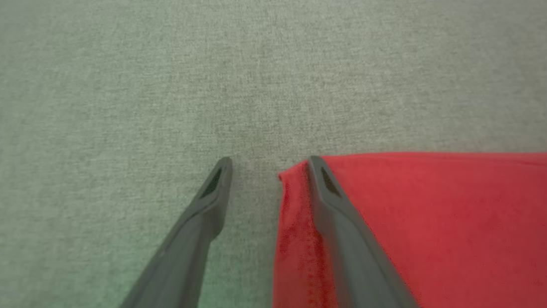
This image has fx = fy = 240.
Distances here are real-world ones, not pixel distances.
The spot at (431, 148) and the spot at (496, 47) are 3 inches apart.
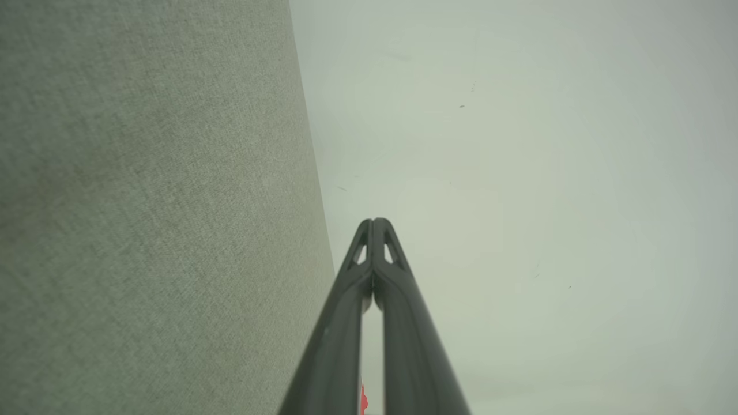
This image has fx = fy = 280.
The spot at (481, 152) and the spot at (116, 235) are 20 inches apart.
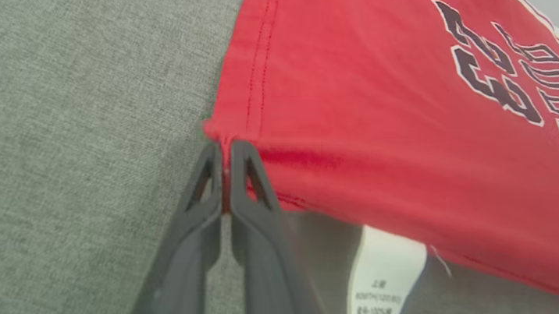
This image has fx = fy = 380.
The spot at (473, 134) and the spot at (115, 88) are 7 inches apart.
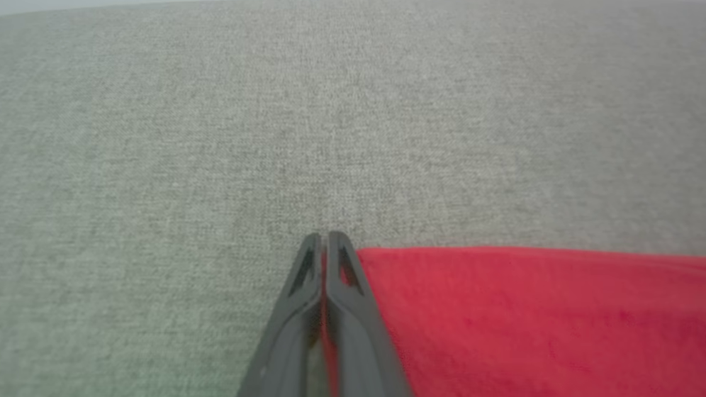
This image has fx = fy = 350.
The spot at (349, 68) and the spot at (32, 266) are 5 inches apart.
